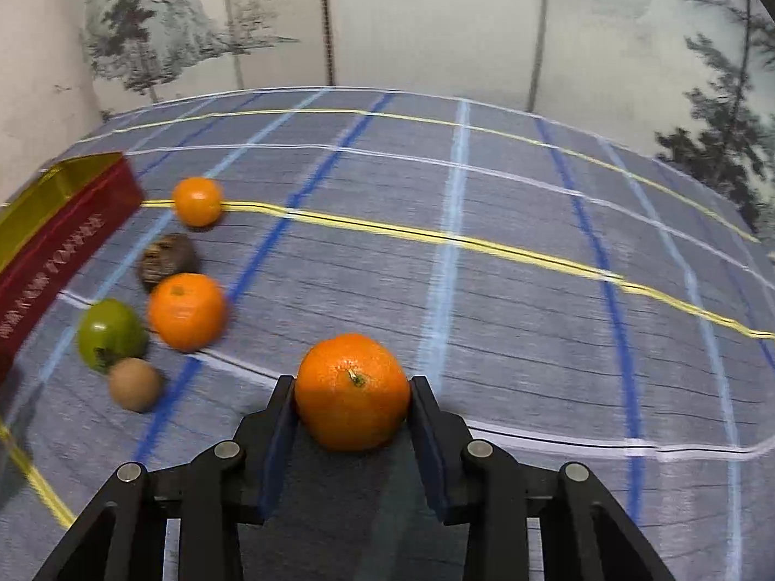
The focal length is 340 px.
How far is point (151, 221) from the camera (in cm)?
22.7
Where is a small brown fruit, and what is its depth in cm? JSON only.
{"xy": [133, 380], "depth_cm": 11.4}
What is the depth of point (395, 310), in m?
0.160
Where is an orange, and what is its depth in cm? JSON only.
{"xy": [352, 387], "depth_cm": 10.0}
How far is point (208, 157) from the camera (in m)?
0.294
